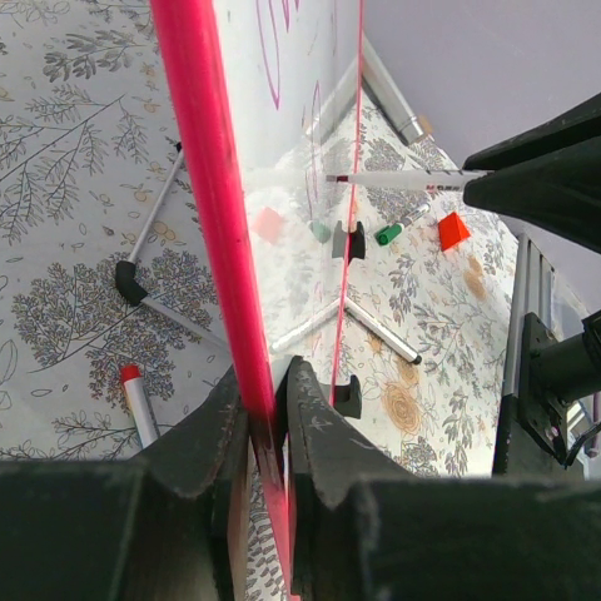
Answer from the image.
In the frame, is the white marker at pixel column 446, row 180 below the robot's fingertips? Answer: Nope.
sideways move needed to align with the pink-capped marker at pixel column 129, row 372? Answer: Roughly 0.070 m left for the pink-capped marker at pixel column 129, row 372.
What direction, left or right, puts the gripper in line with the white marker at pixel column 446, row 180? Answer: It's right for the white marker at pixel column 446, row 180.
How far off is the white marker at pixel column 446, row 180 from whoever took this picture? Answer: Around 0.254 m.
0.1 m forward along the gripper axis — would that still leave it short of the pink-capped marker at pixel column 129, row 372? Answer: nope
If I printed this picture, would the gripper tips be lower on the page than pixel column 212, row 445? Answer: Nope.
